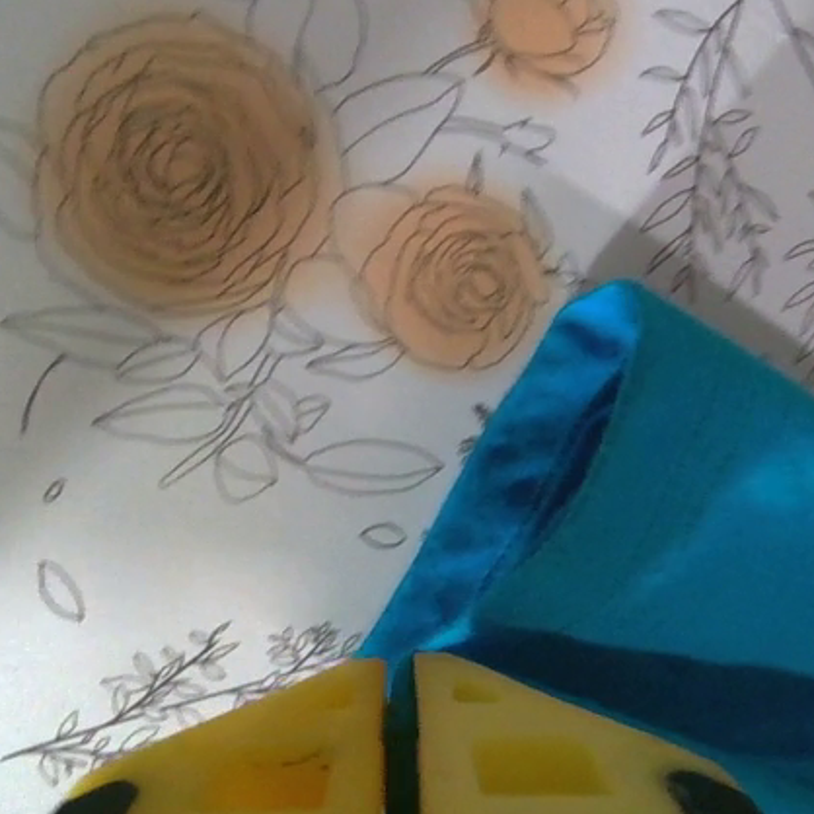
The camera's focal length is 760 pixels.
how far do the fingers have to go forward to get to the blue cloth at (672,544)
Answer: 2.6cm.
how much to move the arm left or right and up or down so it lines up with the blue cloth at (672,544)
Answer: 4.2cm right and 0.5cm up.
